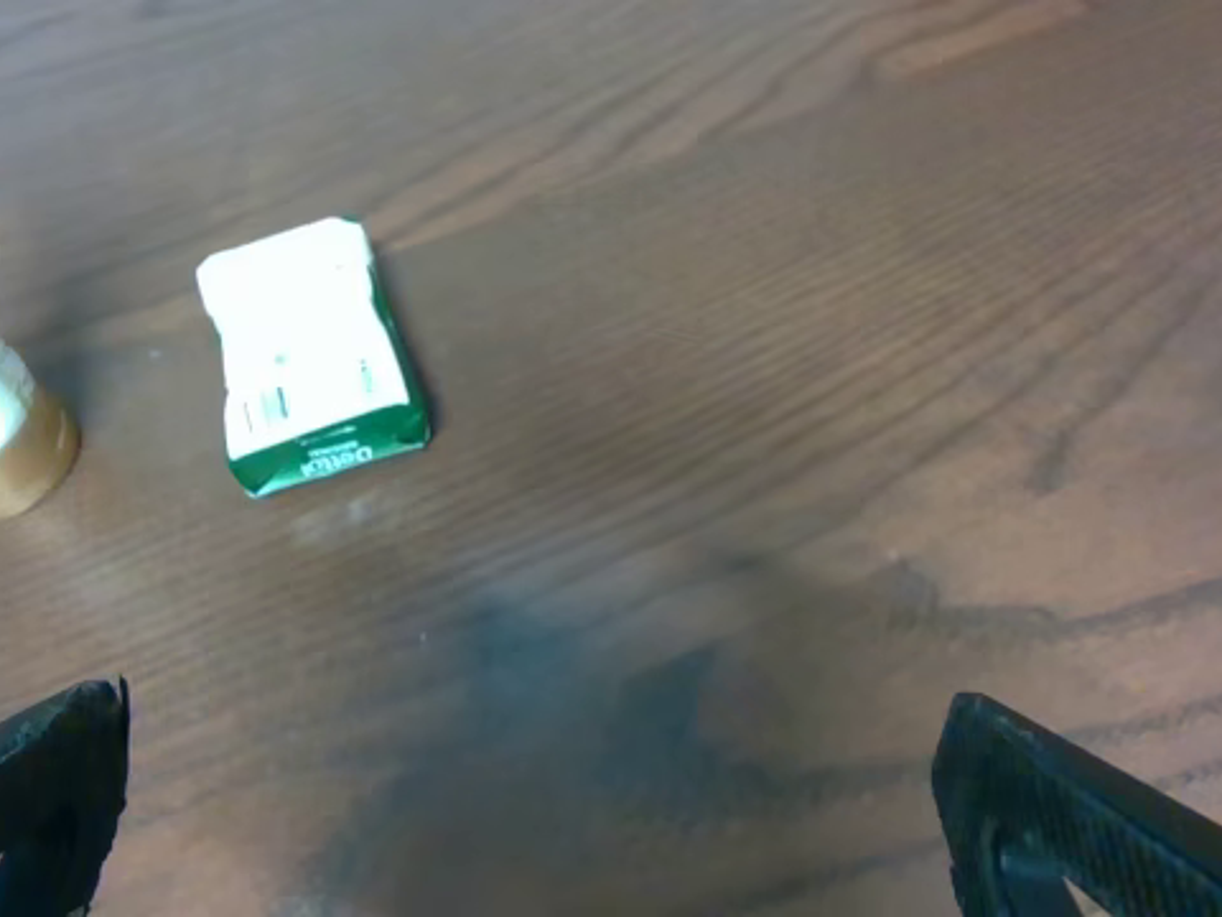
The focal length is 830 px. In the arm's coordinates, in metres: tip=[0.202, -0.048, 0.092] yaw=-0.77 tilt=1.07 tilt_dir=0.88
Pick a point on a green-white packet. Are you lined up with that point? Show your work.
Green-white packet: at (322, 406)
Where the gripper would land if lowered vertically: (597, 900)
Gap right in the image ≈ -0.070 m
Gap up in the image ≈ 0.121 m
Image right, in the arm's axes = (cos(yaw), sin(yaw)) = (cos(-0.77), sin(-0.77)) = (0.718, -0.696)
Image up, in the arm's axes = (-sin(yaw), cos(yaw)) = (0.696, 0.718)
Move = gap right · image right + gap up · image up = -0.070 · (0.718, -0.696) + 0.121 · (0.696, 0.718) = (0.034, 0.136) m
New position = tip + move = (0.202, -0.048) + (0.034, 0.136) = (0.236, 0.088) m
Length of the move = √(0.034² + 0.136²) = 0.140 m
Lined up (within 0.02 m)? 0.140 ≥ 0.02, so no
